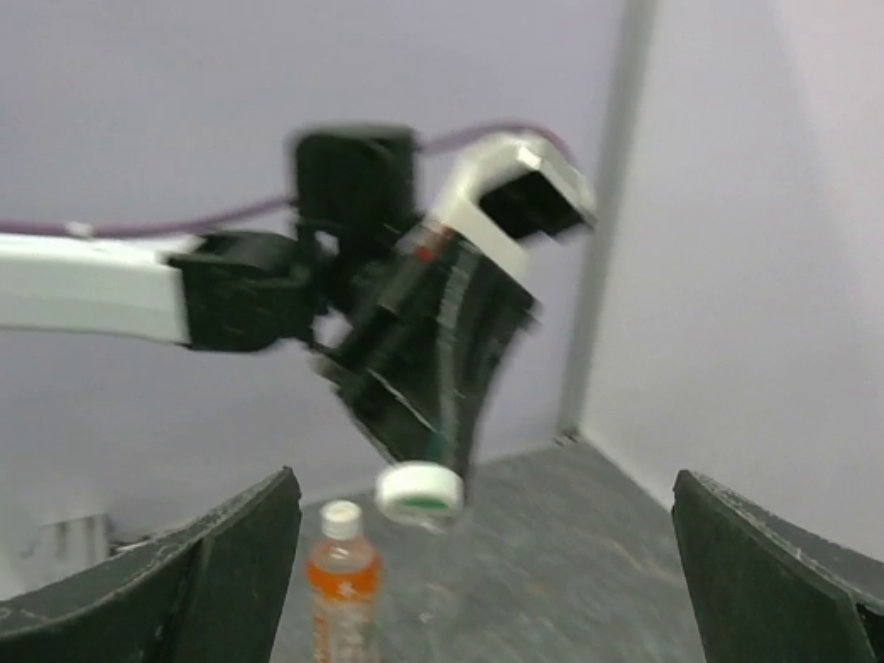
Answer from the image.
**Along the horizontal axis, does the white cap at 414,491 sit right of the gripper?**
no

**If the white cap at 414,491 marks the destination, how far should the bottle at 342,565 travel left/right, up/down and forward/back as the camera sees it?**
right: 9.9 cm; up: 10.5 cm; back: 30.6 cm

